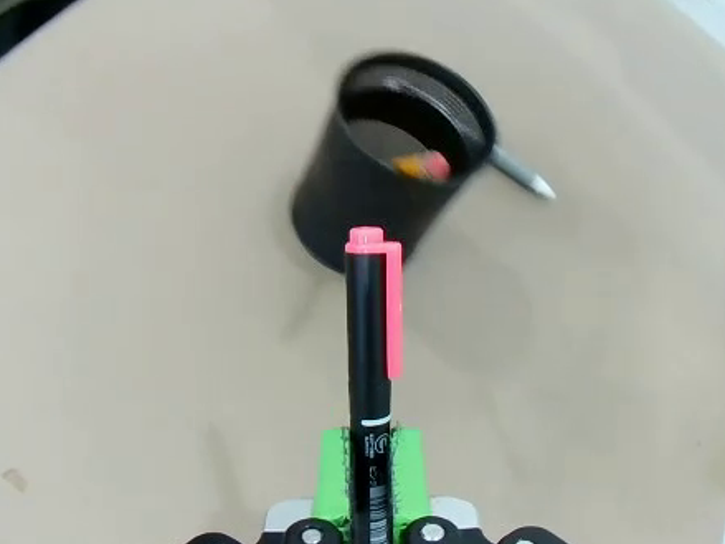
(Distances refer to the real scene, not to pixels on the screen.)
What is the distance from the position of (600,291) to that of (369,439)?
0.306 metres

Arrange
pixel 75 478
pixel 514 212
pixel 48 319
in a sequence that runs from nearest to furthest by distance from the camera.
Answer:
pixel 75 478, pixel 48 319, pixel 514 212

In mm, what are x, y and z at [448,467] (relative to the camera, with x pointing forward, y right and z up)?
(302, 46, -102)

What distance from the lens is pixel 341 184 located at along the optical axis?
27.0cm

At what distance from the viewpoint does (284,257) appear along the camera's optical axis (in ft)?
1.074

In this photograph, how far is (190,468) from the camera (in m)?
0.262

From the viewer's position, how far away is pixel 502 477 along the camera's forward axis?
1.013 ft

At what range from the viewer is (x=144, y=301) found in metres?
0.291

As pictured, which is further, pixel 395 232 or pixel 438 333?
pixel 438 333

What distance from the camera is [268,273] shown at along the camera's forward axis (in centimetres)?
31.9

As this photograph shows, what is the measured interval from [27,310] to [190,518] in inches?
5.19

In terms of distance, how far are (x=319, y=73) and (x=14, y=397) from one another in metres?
0.281

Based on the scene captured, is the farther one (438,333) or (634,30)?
(634,30)

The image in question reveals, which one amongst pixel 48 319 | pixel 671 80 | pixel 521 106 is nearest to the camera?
pixel 48 319

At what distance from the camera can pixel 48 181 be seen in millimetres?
302

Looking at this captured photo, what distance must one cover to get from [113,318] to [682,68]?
62.6 cm

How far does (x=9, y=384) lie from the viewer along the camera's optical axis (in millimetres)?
250

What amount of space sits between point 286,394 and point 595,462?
7.51 inches

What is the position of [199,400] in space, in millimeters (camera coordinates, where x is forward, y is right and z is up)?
(278, -79, -62)

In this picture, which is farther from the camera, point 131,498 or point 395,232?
point 395,232

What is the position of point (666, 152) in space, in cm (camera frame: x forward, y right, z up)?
(49.3, 27.7, 11.1)

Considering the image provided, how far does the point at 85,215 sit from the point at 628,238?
0.372 meters

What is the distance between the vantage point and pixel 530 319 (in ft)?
1.184
